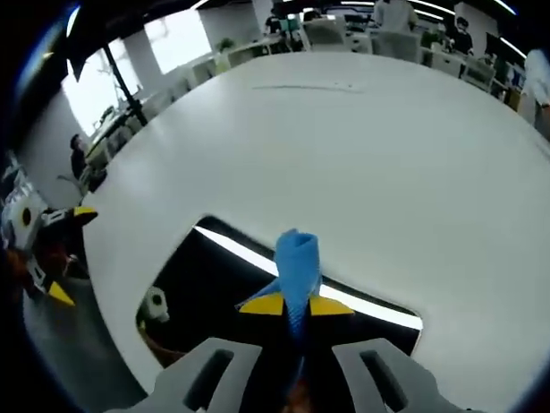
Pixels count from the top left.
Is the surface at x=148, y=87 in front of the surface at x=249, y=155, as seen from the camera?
no
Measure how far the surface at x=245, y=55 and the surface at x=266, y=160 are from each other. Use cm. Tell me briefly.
Close to 418.9 cm.
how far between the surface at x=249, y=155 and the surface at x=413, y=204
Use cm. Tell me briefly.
roughly 21.1 cm
